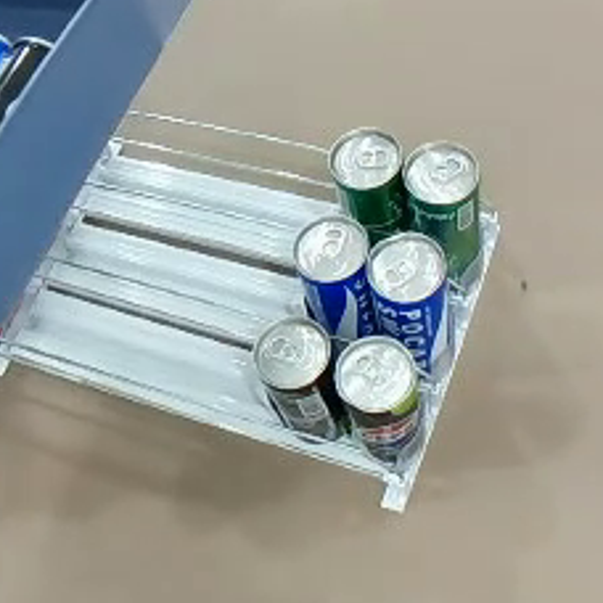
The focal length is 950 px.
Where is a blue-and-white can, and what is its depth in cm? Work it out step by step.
Position in the image: (405, 265)
Opposite edges: (376, 307), (447, 301)
Apparent size = sqrt((447 - 376)**2 + (307 - 301)**2) = 71 px
True size ~ 4.7 cm
Distance from the camera = focal length * true size / apparent size = 950 * 4.7 / 71 = 62.9 cm
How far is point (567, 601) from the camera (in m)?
0.631
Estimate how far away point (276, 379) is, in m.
0.611
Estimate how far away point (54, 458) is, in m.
0.756
